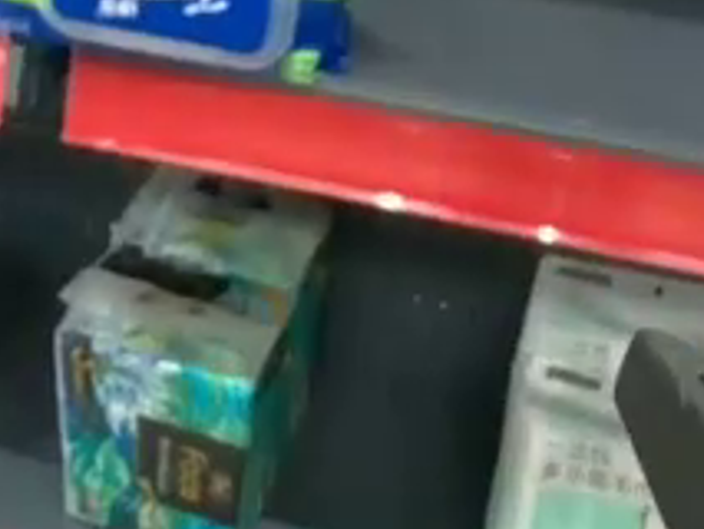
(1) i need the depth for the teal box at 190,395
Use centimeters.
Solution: 67.2 centimetres
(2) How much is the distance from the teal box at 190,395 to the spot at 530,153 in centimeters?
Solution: 28.0 centimetres
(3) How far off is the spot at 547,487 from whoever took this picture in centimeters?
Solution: 77.2 centimetres
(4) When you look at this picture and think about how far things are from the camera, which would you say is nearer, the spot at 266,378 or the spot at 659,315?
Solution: The spot at 266,378
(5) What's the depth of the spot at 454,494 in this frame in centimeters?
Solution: 86.4 centimetres
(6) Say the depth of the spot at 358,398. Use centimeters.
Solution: 91.2 centimetres
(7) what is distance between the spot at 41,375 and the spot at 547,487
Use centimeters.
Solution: 42.6 centimetres
